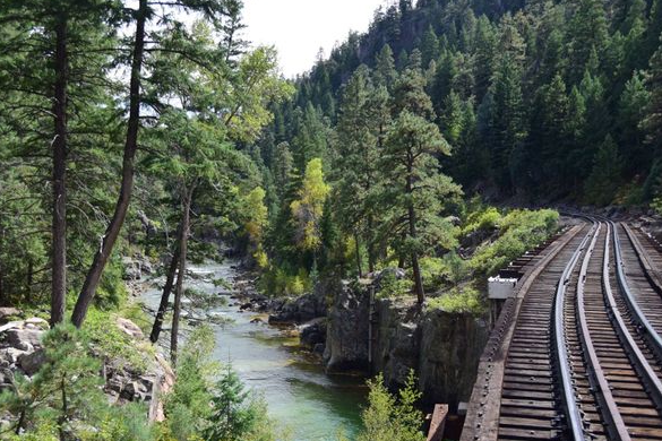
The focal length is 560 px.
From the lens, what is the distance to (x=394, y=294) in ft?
103

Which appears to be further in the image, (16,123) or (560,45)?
(560,45)

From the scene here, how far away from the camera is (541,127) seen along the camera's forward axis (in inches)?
2556

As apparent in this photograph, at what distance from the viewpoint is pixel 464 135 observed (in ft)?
238

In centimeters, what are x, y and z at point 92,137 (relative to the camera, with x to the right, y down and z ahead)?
(-677, -236, 1548)

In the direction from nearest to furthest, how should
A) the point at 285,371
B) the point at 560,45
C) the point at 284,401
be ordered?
1. the point at 284,401
2. the point at 285,371
3. the point at 560,45

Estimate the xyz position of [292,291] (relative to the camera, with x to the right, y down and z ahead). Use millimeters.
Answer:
(-3636, 6582, 52439)

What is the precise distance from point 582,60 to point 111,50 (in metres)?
72.5

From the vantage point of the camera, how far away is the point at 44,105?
495 inches

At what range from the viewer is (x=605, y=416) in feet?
25.8

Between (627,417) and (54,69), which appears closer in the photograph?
(627,417)

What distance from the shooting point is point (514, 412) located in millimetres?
8154

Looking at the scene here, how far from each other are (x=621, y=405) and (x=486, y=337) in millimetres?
12368

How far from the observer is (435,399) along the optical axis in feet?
77.6

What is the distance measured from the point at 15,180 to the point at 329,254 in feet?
119

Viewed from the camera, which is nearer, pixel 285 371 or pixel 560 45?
pixel 285 371

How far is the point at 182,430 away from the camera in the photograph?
486 inches

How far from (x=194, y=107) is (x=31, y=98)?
4476mm

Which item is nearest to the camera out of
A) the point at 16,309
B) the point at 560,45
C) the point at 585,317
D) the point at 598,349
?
the point at 598,349

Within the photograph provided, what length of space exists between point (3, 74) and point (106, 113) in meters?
2.23

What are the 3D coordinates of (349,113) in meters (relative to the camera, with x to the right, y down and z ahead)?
(1.58, -9.70, 51.33)

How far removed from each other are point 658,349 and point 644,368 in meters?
1.34

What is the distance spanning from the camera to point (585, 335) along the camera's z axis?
11682mm
